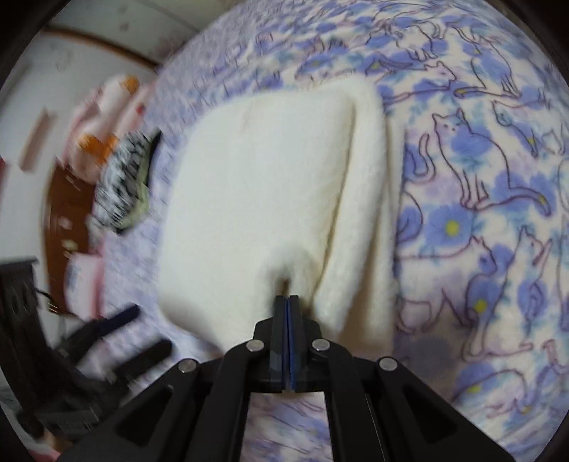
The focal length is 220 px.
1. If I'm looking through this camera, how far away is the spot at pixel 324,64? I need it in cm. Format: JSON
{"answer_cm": 22.8}
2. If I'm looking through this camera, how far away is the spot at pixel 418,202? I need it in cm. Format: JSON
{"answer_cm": 16.0}
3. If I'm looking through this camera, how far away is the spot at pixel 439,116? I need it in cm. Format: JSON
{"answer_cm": 14.6}
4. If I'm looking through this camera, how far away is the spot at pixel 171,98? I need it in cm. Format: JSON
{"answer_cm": 60.3}
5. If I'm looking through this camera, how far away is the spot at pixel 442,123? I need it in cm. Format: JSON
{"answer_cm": 14.4}
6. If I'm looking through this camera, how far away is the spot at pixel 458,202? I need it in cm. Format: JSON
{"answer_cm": 13.7}
